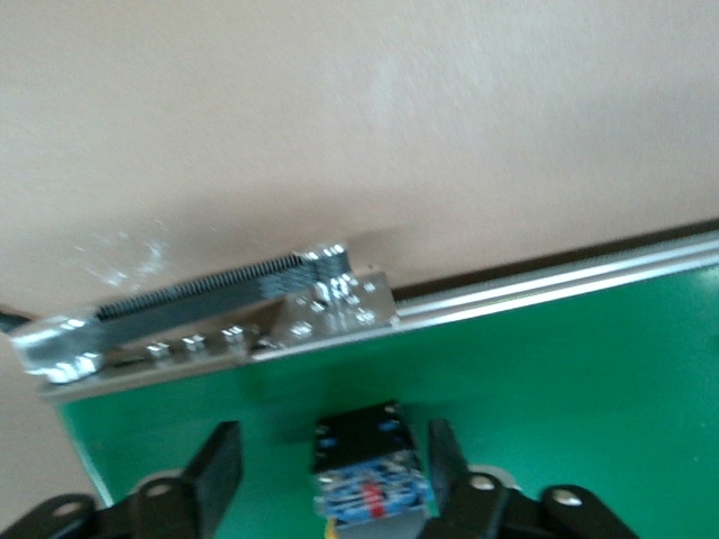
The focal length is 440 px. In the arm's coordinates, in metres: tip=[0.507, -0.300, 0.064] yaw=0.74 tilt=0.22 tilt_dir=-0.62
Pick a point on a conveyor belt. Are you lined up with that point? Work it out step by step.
Conveyor belt: pixel (562, 371)
Where the gripper would land: (335, 438)
Error right in the picture ≈ 0.086 m
Error up in the picture ≈ 0.023 m
Picture right, in the arm's axes = (cos(yaw), sin(yaw)) = (cos(0.74), sin(0.74)) = (0.738, 0.674)
Picture up, in the arm's axes = (-sin(yaw), cos(yaw)) = (-0.674, 0.738)
Move = error right × picture right + error up × picture up = 0.086 × (0.738, 0.674) + 0.023 × (-0.674, 0.738) = (0.048, 0.075) m
Goal = tip + move = (0.507, -0.300) + (0.048, 0.075) = (0.555, -0.225) m
Length of the move = √(0.048² + 0.075²) = 0.089 m
Lined up (within 0.02 m)? 0.089 ≥ 0.02, so no
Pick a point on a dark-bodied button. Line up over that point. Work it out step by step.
Dark-bodied button: pixel (364, 466)
Where the gripper would land: (335, 438)
Error right in the picture ≈ 0.010 m
Error up in the picture ≈ 0.006 m (as if seen from straight overhead; perspective puts the point's pixel below the landing spot)
Picture right, in the arm's axes = (cos(yaw), sin(yaw)) = (cos(0.74), sin(0.74)) = (0.738, 0.674)
Picture up, in the arm's axes = (-sin(yaw), cos(yaw)) = (-0.674, 0.738)
Move = error right × picture right + error up × picture up = 0.010 × (0.738, 0.674) + 0.006 × (-0.674, 0.738) = (0.003, 0.011) m
Goal = tip + move = (0.507, -0.300) + (0.003, 0.011) = (0.510, -0.289) m
Length of the move = √(0.003² + 0.011²) = 0.011 m
Already lined up (within 0.02 m)? 0.011 < 0.02, so yes
